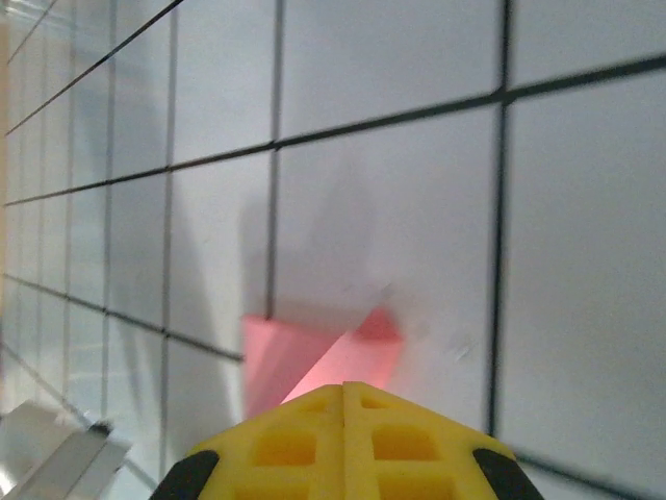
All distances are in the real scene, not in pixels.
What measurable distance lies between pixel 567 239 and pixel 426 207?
0.138ft

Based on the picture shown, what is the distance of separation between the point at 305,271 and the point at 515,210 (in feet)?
0.278

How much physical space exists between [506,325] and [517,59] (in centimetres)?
7.4

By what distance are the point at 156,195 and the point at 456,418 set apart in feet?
0.722

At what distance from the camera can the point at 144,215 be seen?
0.892ft

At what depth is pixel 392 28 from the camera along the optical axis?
5.52 inches

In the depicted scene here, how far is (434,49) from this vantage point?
13.0 cm

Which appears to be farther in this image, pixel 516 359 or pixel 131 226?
pixel 131 226

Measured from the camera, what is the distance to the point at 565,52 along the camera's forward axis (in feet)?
0.343

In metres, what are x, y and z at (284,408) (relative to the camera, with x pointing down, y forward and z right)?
(0.029, 0.078, -0.009)

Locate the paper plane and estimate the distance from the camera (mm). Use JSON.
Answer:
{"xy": [313, 349], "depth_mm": 162}

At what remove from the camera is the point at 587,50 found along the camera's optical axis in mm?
101

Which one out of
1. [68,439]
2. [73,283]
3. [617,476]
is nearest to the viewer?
[617,476]

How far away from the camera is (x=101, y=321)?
323 millimetres

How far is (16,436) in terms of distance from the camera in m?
0.161

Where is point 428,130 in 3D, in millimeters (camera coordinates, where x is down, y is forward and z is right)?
(-39, 131, 31)

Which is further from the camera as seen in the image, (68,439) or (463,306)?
(68,439)

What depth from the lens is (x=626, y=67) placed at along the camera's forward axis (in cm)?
9.6
